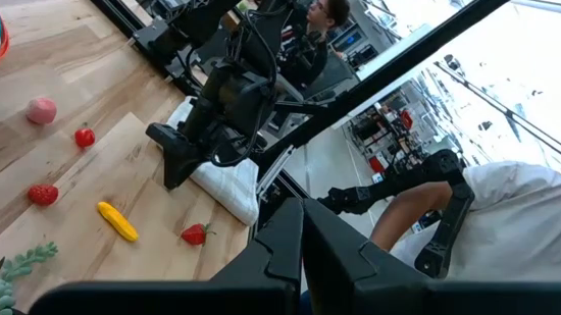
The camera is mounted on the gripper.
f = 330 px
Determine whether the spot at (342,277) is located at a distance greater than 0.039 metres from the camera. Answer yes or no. yes
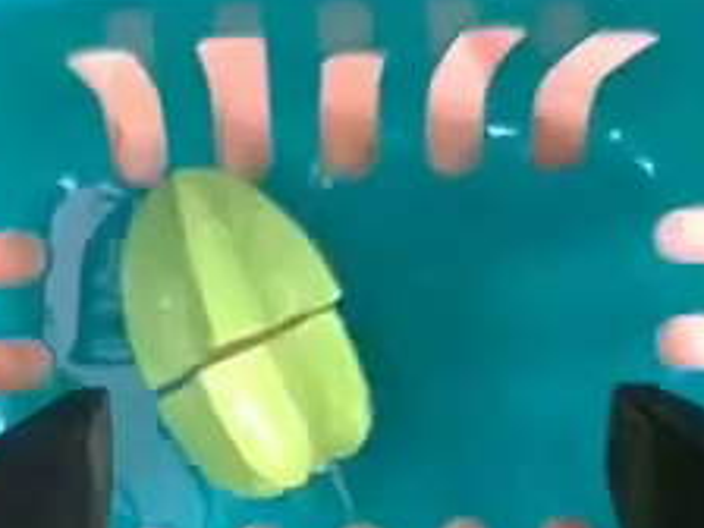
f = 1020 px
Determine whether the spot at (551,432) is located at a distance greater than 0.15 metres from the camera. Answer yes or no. yes
